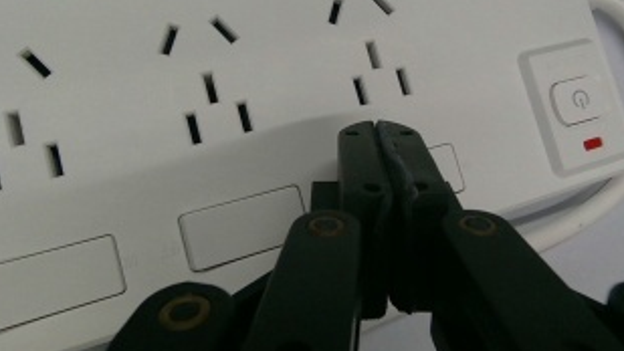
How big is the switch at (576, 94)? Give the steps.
Physical span: about 1.2 cm
Edge pixels: (572, 79), (583, 120)
Span in the image = sqrt((583 - 572)^2 + (120 - 79)^2) = 42 px
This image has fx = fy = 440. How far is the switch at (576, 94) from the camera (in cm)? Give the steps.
Distance from the camera = focal length * physical span / span in the image = 440 * 1.2 / 42 = 12.6 cm
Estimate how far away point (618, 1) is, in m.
0.158
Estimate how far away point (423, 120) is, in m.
0.120
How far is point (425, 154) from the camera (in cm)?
8.8
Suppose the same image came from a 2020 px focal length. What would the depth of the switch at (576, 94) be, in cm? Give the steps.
Distance from the camera = focal length * physical span / span in the image = 2020 * 1.2 / 42 = 57.7 cm
